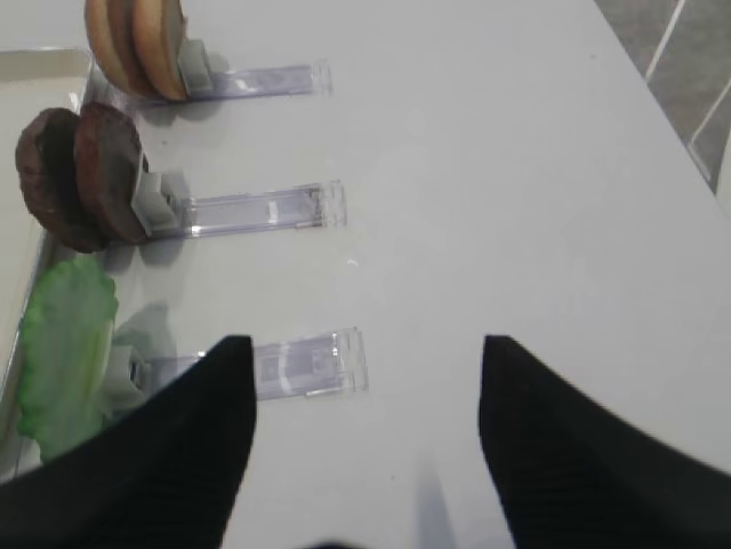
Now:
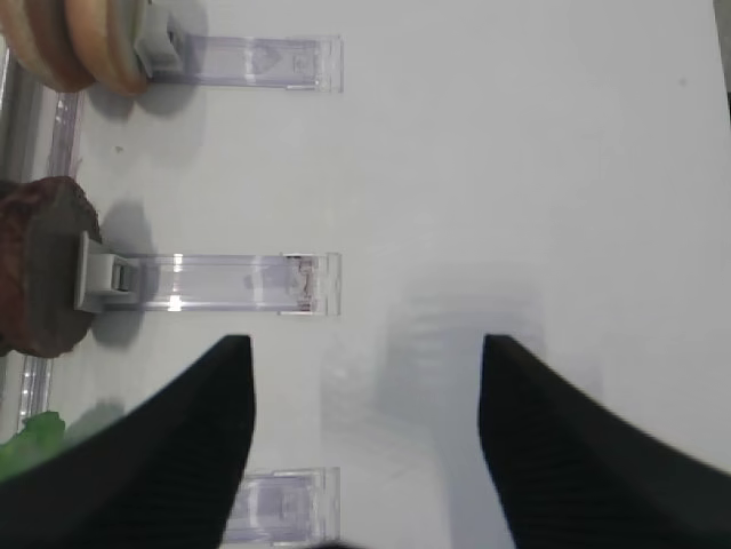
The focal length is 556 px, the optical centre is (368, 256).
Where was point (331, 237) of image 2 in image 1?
[333, 174]
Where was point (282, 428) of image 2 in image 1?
[306, 307]
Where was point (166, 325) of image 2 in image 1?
[202, 244]
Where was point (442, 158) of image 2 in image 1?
[414, 118]
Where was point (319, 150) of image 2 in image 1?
[317, 124]
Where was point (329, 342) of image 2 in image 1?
[340, 242]
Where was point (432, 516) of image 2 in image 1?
[452, 363]
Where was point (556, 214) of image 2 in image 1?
[514, 141]
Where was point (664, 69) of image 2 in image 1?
[573, 50]
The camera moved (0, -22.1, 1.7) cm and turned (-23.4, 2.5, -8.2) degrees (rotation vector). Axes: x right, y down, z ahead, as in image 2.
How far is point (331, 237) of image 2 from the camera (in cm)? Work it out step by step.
In image 1: (333, 174)
Lens distortion: small
Without the rotation = (333, 174) rotated by (23.4, -2.5, 8.2) degrees = (333, -96)
Shift in y = -96 - 237 = -333 px
Pixels from centre = -96 - 256 = -352 px
Depth = (focal length · move down - pixels from centre · move ahead) / shift = (556 · (-22.1) - (-352) · 1.7) / (-333) = (-12287.6 - (-598.4)) / (-333) = -11689.2 / (-333) = 35.1 cm
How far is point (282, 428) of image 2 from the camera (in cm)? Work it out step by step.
In image 1: (306, 307)
Lens distortion: small
Without the rotation = (306, 307) rotated by (23.4, -2.5, 8.2) degrees = (287, 62)
Shift in y = 62 - 428 = -366 px
Pixels from centre = 62 - 256 = -194 px
Depth = (focal length · move down - pixels from centre · move ahead) / shift = (556 · (-22.1) - (-194) · 1.7) / (-366) = (-12287.6 - (-329.8)) / (-366) = -11957.8 / (-366) = 32.7 cm
